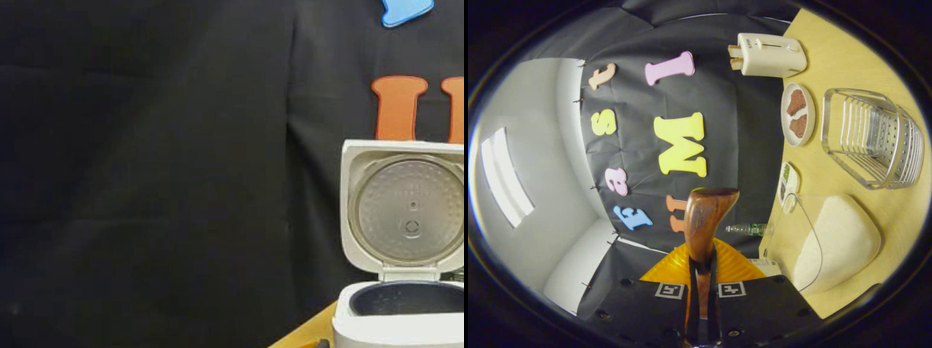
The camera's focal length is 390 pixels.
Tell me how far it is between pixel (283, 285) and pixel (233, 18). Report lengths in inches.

Around 33.3 in, point to point.

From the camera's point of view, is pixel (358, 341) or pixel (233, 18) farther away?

pixel (233, 18)

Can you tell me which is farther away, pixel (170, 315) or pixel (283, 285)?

The farther one is pixel (283, 285).

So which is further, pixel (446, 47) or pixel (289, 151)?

The more distant is pixel (289, 151).

